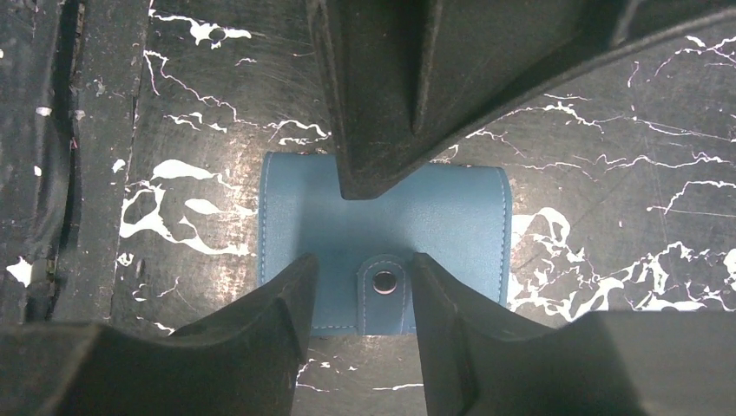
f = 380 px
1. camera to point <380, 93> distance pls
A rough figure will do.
Around 9 cm.
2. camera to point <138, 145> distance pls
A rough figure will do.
Around 17 cm.
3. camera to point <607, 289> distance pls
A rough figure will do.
Around 20 cm.
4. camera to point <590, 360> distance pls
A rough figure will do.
Around 4 cm.
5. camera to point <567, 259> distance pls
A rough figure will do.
Around 19 cm.
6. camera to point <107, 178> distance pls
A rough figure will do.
Around 17 cm.
